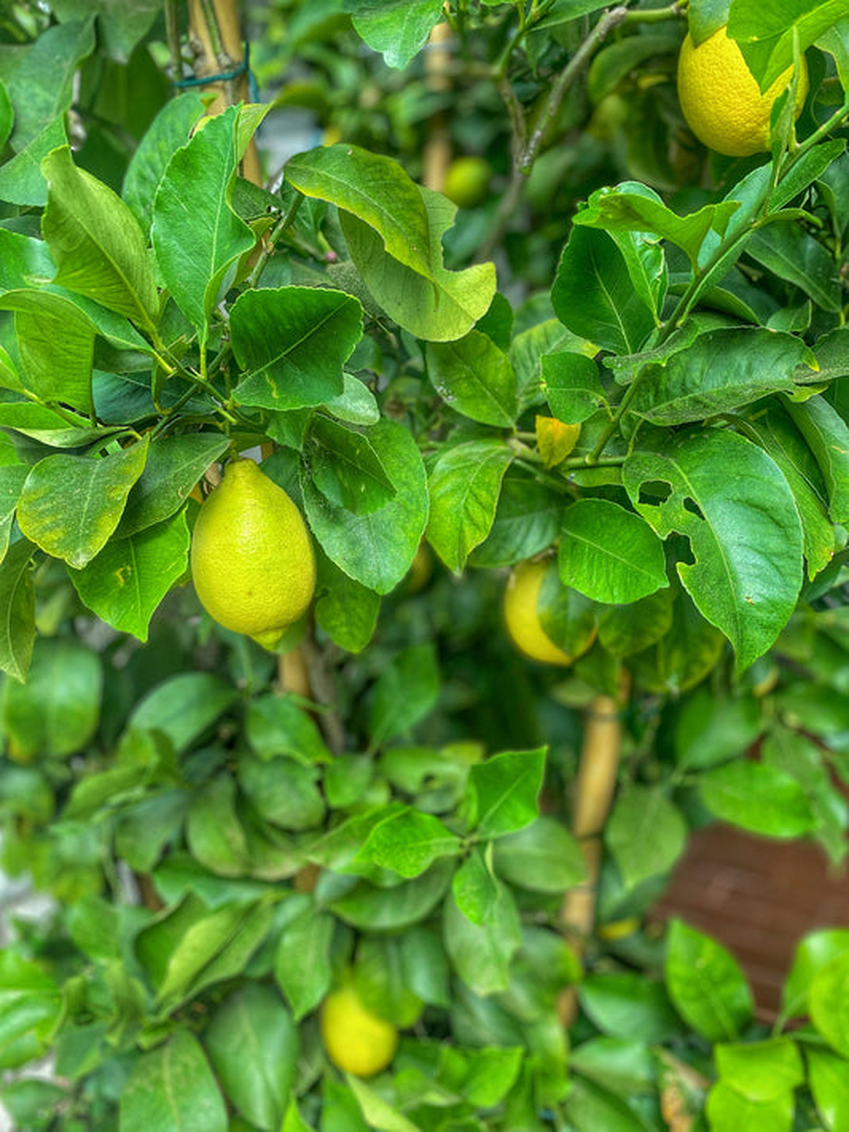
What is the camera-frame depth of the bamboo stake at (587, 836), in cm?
86.3
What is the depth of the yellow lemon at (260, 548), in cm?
43.5
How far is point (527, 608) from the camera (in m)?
0.578
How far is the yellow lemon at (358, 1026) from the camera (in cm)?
71.2
